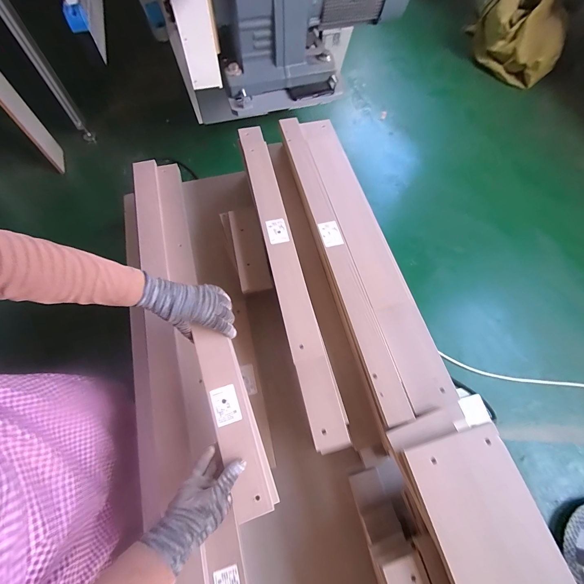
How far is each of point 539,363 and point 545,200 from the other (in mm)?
1102

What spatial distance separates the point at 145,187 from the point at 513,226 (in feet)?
6.52

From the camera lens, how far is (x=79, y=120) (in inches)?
70.14

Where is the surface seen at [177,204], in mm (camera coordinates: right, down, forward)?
(-359, -273, 933)

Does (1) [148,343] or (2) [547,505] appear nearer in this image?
(1) [148,343]

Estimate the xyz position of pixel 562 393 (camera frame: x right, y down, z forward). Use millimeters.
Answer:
(1152, 431, 1263)

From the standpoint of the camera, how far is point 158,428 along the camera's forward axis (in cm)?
58.4

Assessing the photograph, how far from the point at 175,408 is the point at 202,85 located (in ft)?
3.68

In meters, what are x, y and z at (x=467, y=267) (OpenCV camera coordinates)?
(0.938, -0.130, 1.588)

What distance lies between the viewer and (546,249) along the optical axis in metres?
1.74

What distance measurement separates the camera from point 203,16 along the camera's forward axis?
34.69 inches

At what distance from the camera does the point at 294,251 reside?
628mm

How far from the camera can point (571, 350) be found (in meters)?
1.43

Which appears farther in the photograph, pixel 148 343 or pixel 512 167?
pixel 512 167

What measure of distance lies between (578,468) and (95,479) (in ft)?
5.46

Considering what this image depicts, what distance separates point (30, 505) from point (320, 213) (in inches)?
29.32

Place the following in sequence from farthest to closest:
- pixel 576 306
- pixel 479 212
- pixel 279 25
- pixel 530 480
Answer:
pixel 479 212 > pixel 576 306 > pixel 530 480 > pixel 279 25

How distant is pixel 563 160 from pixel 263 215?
7.302ft

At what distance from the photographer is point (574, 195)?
179.4 centimetres

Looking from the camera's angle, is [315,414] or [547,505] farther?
[547,505]

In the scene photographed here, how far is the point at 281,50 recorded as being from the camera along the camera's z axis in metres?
1.10

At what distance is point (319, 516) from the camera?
1.16m

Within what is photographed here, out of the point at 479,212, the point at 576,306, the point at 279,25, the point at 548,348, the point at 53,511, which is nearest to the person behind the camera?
the point at 53,511
